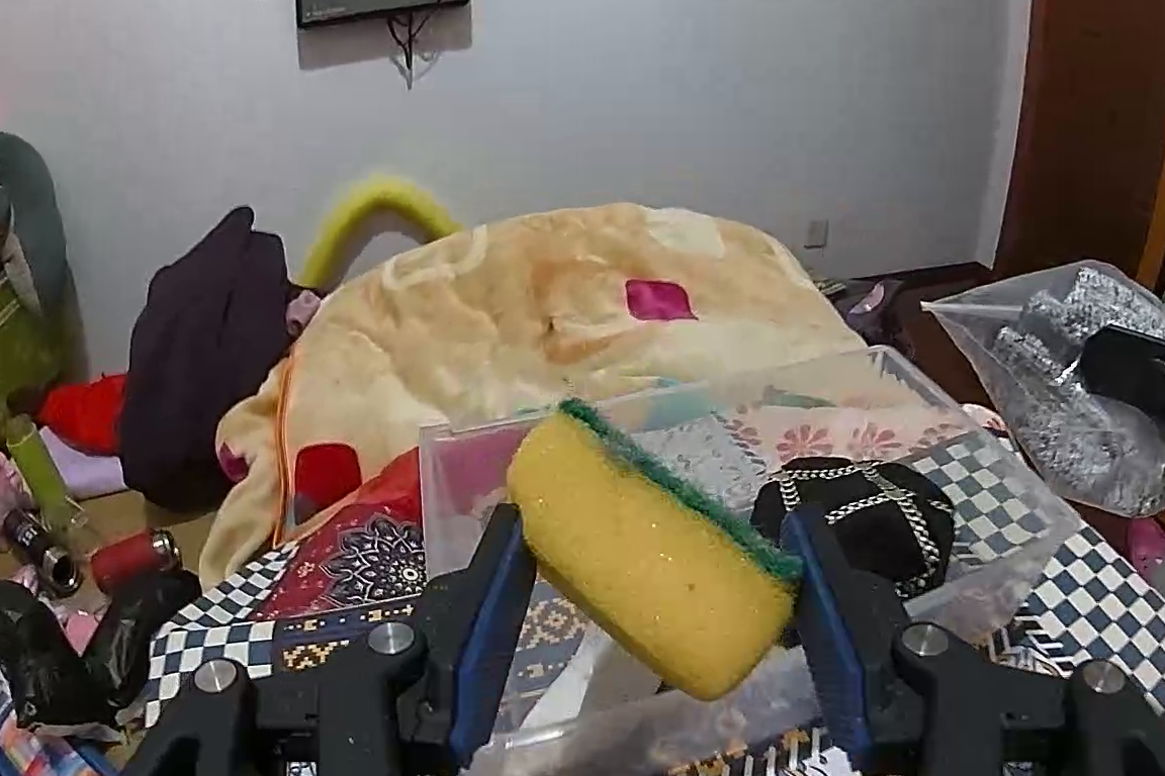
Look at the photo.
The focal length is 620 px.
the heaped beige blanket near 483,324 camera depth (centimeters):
72.5
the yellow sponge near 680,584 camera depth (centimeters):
9.7
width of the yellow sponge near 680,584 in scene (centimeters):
2.9
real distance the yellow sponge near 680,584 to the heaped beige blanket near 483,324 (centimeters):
67.0
